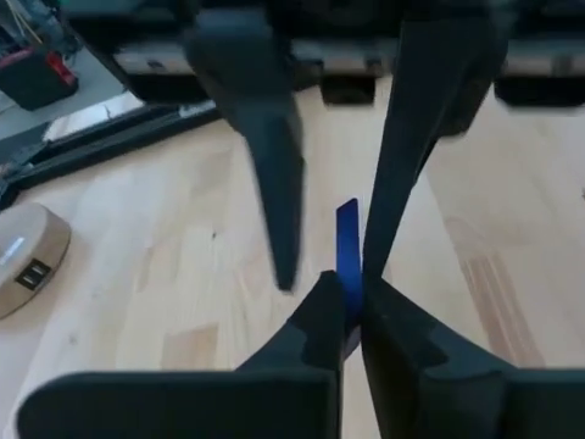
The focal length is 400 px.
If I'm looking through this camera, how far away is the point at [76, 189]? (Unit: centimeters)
52.9 cm
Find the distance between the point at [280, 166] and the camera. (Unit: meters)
0.115 m
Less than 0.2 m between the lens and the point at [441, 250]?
no
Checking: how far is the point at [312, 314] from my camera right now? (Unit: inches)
3.1 in
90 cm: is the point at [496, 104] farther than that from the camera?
no
